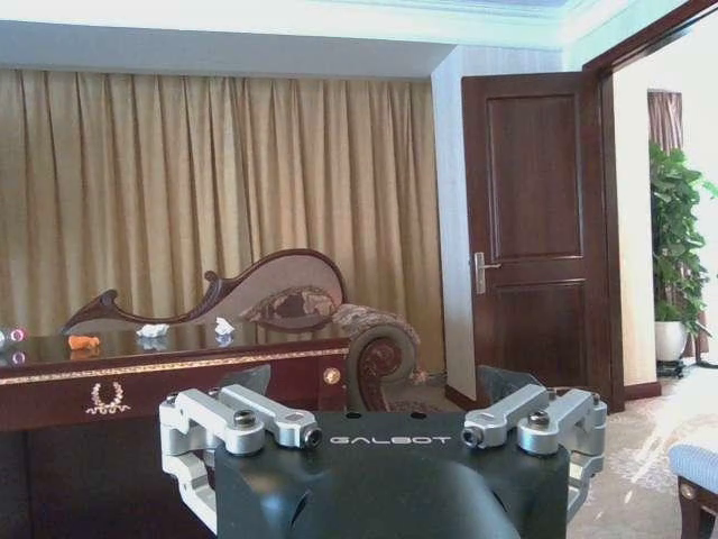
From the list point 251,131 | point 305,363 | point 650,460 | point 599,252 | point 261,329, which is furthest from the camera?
point 251,131

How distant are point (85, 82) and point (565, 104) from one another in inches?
121.70

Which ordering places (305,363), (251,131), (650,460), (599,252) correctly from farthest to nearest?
(251,131)
(599,252)
(650,460)
(305,363)

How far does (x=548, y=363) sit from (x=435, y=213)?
4.749 feet

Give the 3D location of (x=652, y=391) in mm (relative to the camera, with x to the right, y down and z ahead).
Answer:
(1945, 781, 2837)

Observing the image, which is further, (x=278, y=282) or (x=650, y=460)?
(x=278, y=282)

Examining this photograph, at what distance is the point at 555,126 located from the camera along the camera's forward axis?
2.542 m

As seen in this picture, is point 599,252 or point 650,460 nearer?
point 650,460

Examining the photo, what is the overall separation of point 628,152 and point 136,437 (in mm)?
3024

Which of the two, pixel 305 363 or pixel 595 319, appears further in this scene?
pixel 595 319

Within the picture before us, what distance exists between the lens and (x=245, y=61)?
2791 mm

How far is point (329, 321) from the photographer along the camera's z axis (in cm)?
140.4

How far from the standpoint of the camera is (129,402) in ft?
3.431

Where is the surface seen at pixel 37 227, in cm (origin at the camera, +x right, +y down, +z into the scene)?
(-210.7, -29.5, 290.1)

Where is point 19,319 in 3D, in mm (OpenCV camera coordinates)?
(-2221, 318, 2891)

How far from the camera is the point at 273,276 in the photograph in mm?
2658

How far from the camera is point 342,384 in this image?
1140 millimetres

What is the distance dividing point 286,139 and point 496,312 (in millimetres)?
1939

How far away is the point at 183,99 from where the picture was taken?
308.2 cm

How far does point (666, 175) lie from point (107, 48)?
12.592ft

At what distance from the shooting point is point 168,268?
306.5cm

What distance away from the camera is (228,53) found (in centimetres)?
265.2

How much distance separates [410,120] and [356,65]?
709 mm
